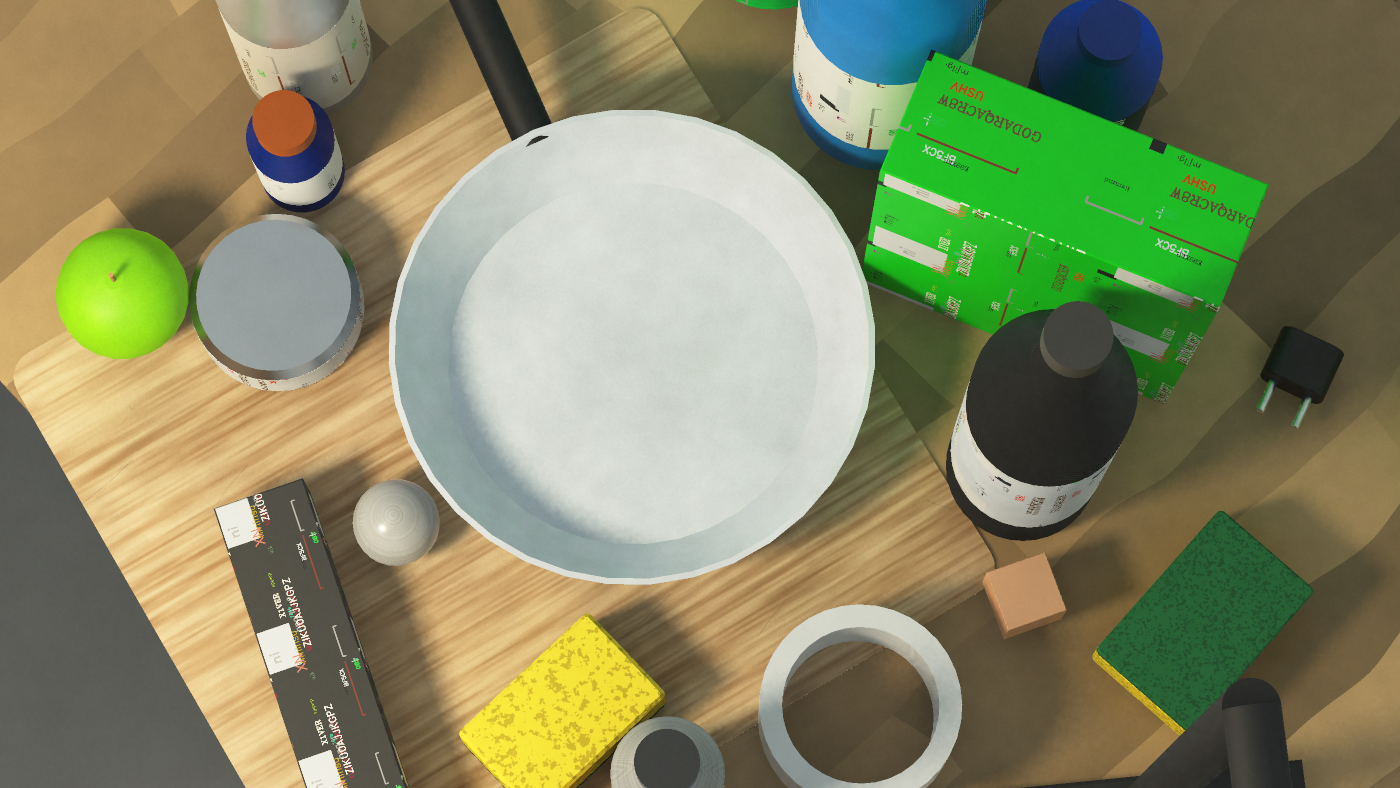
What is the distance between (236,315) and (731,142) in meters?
0.261

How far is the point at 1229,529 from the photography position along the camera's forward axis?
195.0cm

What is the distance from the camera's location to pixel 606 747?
1921 millimetres

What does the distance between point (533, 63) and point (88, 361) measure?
27.2 centimetres

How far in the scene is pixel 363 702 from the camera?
6.298ft

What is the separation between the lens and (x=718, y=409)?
198.7 centimetres

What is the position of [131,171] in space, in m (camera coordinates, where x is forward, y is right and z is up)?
(2.017, -0.289, 0.113)

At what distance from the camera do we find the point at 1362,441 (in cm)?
198.9

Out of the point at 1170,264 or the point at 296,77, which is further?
the point at 296,77

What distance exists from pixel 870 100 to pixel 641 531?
24.9cm

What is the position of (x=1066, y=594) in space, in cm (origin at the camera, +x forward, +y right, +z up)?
(197.3, 18.2, -10.0)

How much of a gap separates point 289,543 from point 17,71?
0.295m

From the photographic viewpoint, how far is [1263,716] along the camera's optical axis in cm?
155.3

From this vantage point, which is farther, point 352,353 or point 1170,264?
point 352,353

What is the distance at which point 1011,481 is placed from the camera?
1.839m

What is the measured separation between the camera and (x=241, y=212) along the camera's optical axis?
2.013m
